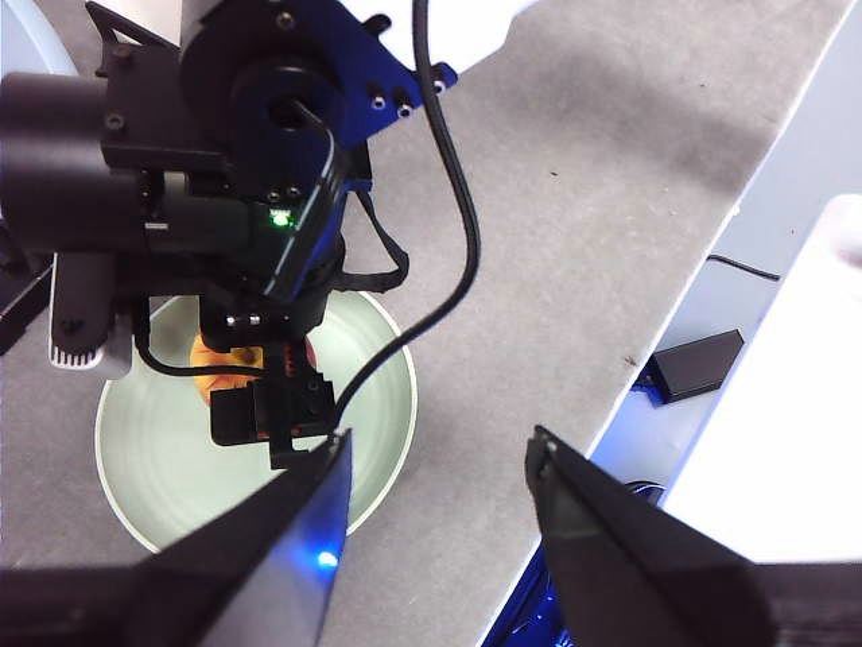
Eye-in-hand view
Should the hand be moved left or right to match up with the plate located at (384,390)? left
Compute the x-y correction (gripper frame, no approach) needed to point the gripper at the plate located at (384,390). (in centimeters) 4 cm left, 11 cm down
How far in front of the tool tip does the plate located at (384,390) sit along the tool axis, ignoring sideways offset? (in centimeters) 26 cm
